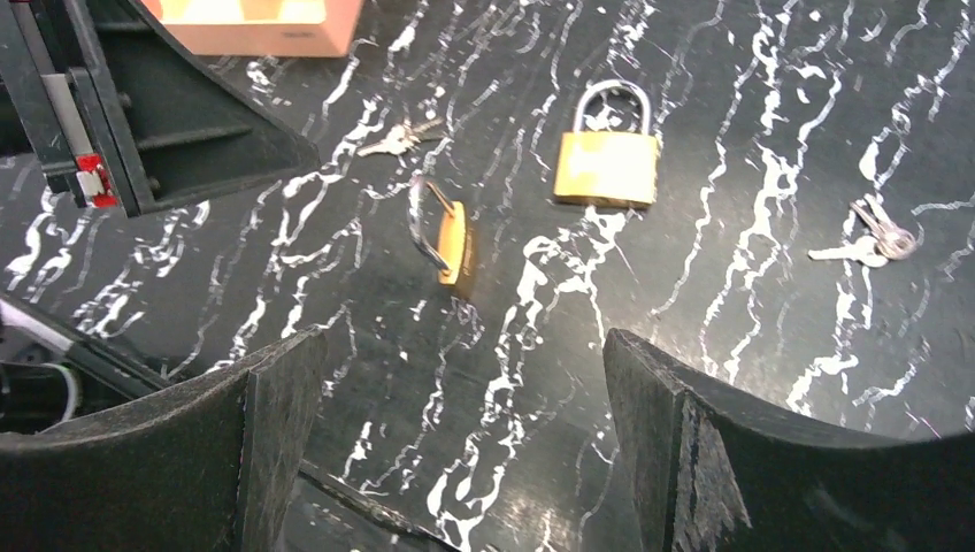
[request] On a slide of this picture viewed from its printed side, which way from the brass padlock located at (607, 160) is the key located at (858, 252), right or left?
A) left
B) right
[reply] B)
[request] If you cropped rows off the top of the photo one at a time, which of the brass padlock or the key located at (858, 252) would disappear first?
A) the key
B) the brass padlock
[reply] B)
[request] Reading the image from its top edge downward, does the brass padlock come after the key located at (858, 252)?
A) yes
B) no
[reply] B)
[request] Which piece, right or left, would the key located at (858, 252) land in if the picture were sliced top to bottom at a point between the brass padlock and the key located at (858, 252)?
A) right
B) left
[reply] A)
